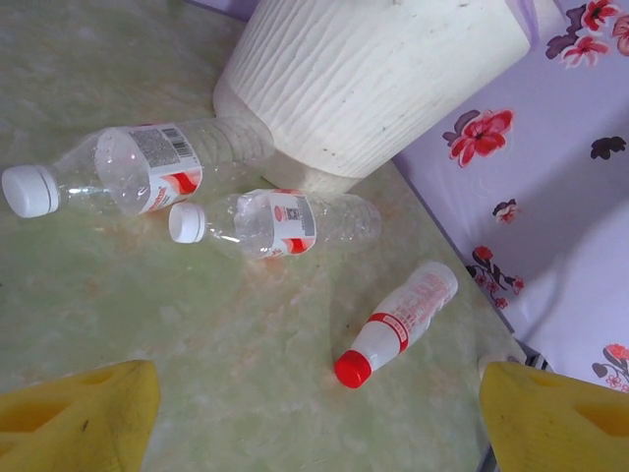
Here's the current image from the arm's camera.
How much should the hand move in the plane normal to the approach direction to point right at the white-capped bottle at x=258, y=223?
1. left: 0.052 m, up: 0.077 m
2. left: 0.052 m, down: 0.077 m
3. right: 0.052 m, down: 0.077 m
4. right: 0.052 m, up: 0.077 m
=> 2
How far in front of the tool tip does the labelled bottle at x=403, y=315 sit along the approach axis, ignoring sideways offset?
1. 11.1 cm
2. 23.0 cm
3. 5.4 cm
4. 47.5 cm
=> 2
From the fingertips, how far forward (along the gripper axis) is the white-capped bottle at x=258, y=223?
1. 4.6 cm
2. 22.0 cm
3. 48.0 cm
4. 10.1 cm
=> 2
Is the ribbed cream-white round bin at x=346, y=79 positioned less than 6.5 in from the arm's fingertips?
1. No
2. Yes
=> 1
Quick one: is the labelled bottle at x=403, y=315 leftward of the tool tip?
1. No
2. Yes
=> 1
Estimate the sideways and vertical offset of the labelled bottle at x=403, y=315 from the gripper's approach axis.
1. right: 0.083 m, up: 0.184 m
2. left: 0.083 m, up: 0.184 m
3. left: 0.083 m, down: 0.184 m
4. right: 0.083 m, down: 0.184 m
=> 4
